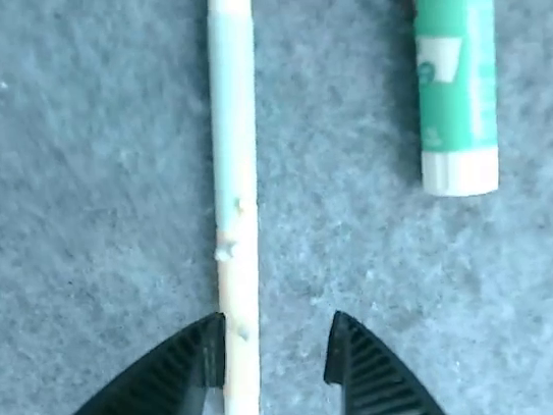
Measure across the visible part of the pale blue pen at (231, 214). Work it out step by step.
Physical span ≈ 1.3 cm
Opposite edges: (215, 215), (256, 214)
Span in the image = √((256 − 215)² + (215 − 214)²) = 41 px
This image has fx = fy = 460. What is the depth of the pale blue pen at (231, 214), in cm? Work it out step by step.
Depth = focal length × physical span ÷ span in the image = 460 × 1.3 ÷ 41 = 14.6 cm
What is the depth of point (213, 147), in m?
0.135
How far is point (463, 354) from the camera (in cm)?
16.1
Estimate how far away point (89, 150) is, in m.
0.136
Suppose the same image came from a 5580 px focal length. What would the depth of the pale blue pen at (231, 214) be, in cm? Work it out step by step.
Depth = focal length × physical span ÷ span in the image = 5580 × 1.3 ÷ 41 = 176.9 cm
